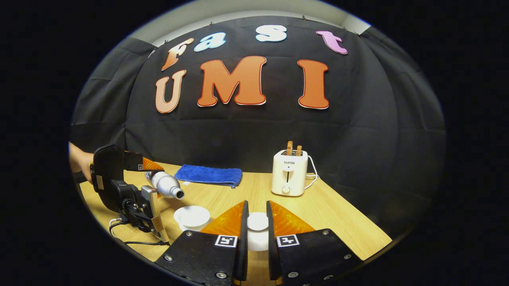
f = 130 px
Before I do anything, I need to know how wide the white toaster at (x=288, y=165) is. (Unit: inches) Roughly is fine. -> 5 in
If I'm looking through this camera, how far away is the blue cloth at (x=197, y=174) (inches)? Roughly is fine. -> 23 in
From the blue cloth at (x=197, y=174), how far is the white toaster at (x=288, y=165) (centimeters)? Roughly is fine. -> 46 cm
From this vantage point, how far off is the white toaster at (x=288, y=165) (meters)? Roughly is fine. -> 0.40 m
